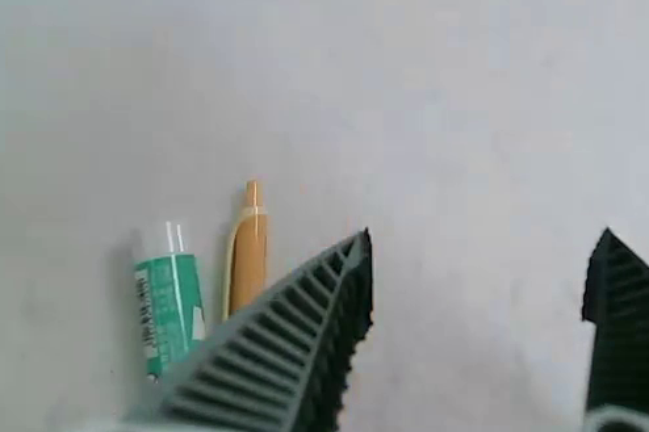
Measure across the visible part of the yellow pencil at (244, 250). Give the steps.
Physical span ≈ 1.5 cm
Edges: (227, 249), (267, 252)
Apparent span = √((267 - 227)² + (252 - 249)²) = 40 px
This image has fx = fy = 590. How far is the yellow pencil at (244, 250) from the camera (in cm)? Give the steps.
Distance from the camera = focal length × physical span / apparent span = 590 × 1.5 / 40 = 22.1 cm
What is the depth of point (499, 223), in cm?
25.9
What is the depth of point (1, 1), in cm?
24.2
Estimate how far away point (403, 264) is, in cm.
24.3
